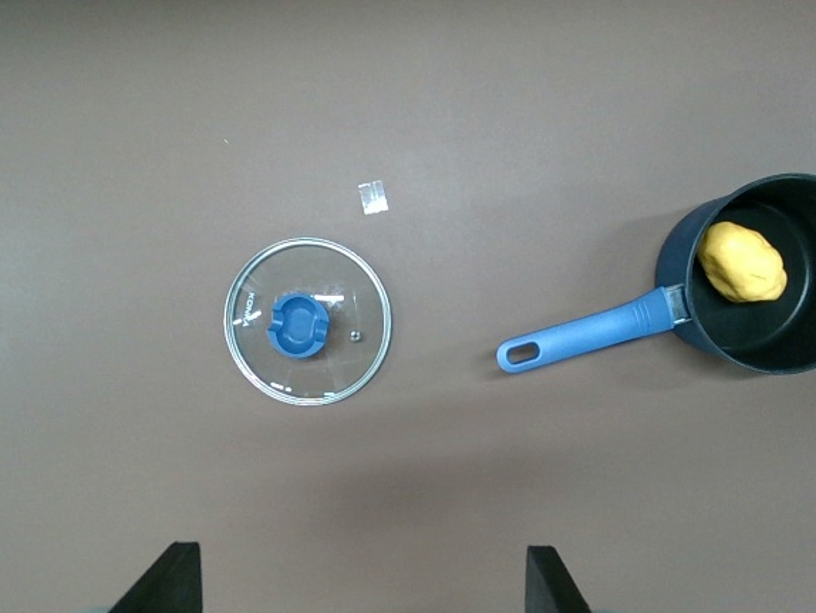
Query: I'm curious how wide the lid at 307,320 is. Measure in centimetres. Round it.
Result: 17 centimetres, roughly.
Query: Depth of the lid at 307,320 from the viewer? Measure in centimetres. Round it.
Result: It's roughly 52 centimetres from the lens.
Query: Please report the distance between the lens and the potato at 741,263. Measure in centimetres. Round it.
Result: Maybe 48 centimetres.
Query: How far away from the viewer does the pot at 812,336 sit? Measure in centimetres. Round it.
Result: The camera is 51 centimetres from the pot at 812,336.
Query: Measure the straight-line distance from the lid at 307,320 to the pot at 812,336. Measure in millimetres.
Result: They're about 470 millimetres apart.
